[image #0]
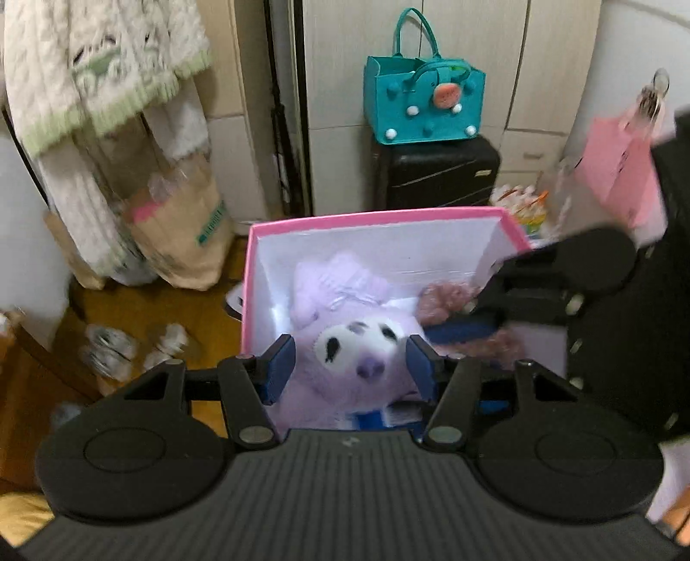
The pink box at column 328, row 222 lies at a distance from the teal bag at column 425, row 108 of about 63.3 centimeters.
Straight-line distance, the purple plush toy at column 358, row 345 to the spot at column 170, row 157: 97.2 centimeters.
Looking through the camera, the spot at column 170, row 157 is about 85.4 centimeters away.
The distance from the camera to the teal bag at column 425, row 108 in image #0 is 71.2 centimeters.
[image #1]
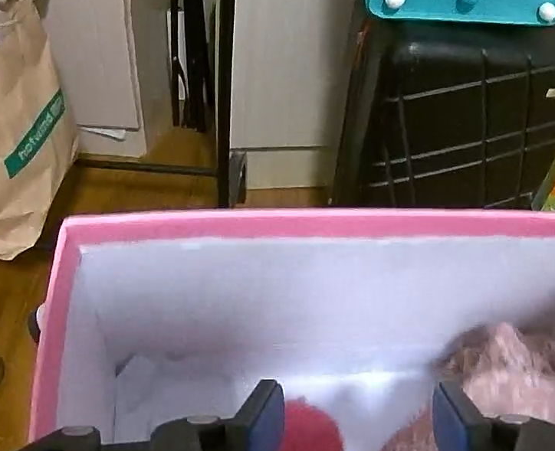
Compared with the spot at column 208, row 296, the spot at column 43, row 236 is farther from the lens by 90.1 centimeters.
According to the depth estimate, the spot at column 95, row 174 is 121.5 centimeters from the camera.
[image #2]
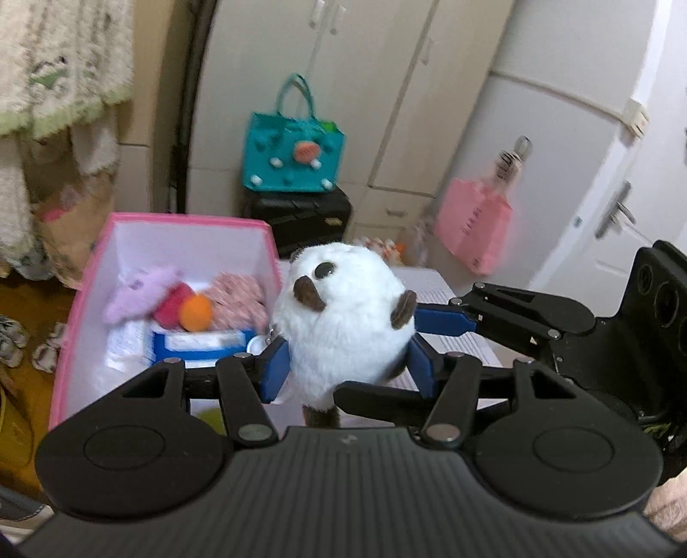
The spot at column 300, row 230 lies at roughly 102.5 centimeters from the camera.
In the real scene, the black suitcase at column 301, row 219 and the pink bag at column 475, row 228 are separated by 61.3 centimeters, point to point.
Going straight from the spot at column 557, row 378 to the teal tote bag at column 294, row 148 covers 92.0 centimeters.
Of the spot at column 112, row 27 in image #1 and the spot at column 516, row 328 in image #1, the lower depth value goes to the spot at column 516, row 328 in image #1.
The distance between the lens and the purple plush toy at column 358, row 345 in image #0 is 15.3 centimeters.
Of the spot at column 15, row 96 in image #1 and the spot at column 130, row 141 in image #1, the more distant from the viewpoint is the spot at column 130, row 141 in image #1.
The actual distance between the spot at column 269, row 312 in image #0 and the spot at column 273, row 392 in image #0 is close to 14.6 centimeters.
